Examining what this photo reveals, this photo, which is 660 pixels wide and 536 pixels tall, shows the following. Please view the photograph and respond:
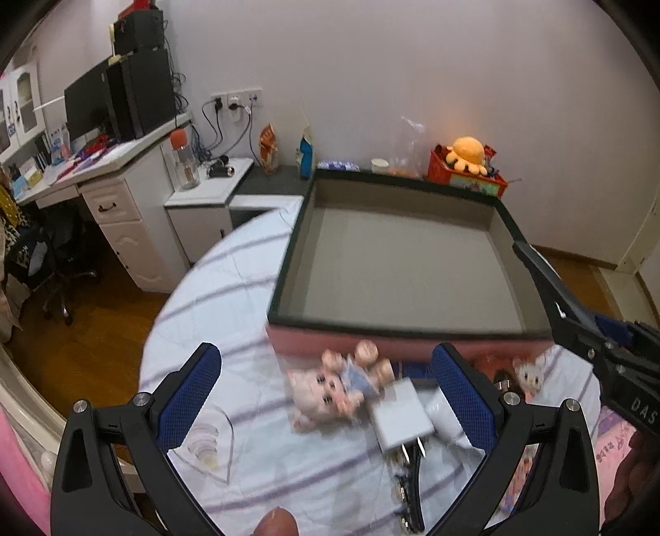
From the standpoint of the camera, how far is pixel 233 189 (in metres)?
0.943

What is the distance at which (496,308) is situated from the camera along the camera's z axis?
0.801 feet

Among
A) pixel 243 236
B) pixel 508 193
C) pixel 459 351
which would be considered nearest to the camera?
pixel 459 351

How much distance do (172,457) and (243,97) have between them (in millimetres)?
1210

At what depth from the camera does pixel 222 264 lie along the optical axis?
11.18 inches

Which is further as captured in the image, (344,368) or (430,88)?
(430,88)

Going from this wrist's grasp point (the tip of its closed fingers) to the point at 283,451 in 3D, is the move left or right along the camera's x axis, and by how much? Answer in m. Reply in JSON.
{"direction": "left", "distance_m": 0.031}

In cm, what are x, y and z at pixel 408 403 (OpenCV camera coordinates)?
(6.5, 10.1, 16.9)

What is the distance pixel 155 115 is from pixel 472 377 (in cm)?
119.8

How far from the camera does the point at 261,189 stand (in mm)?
987

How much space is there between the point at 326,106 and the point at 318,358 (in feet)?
3.452

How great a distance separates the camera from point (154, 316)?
40.87 inches

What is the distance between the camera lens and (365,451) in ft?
0.520

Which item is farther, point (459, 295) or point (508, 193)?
point (508, 193)

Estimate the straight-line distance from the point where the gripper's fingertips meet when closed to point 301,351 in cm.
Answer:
8.6

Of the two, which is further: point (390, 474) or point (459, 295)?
point (459, 295)

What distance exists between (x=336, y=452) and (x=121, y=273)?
1644 mm

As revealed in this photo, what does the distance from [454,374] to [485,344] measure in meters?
0.122

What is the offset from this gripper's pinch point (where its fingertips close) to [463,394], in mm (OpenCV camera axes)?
(52, 11, -55)

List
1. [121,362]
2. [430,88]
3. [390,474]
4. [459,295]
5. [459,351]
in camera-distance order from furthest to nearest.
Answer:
1. [121,362]
2. [430,88]
3. [459,295]
4. [459,351]
5. [390,474]

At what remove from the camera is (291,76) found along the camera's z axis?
2.713ft

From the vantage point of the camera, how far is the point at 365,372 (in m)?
0.168

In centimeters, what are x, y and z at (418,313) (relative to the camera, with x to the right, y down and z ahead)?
(9.6, 4.3, 24.2)

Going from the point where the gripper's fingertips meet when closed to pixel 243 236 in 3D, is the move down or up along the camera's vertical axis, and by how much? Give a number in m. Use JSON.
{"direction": "up", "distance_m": 0.081}

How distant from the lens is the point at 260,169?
1107 millimetres

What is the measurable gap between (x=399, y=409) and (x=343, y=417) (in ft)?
0.145

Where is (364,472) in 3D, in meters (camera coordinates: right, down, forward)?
(0.031, 0.152, 0.146)
